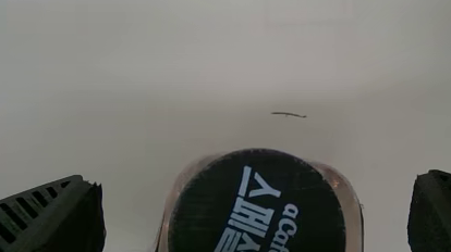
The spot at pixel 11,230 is 16.4 cm above the table.
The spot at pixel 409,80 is 0.0 cm above the table.
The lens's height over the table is 25.7 cm.
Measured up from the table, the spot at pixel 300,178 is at 16.8 cm.
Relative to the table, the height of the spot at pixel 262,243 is 17.0 cm.
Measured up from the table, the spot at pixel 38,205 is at 15.7 cm.
